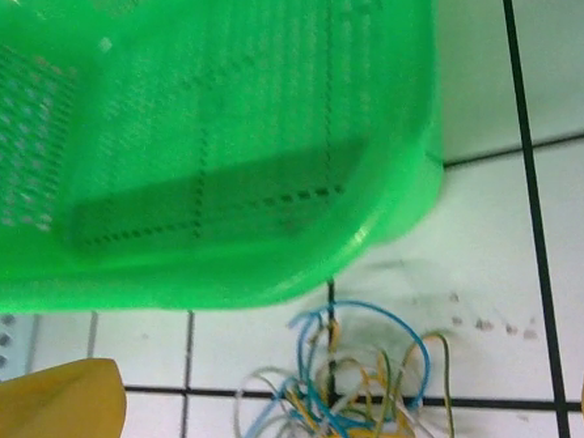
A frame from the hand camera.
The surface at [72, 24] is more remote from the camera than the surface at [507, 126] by 209 mm.
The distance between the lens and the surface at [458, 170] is 223 mm.
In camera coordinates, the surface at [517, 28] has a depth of 217 mm.
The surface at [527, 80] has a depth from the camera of 211 mm.
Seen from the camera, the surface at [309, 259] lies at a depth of 148 mm.
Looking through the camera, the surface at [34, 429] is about 74 mm away.
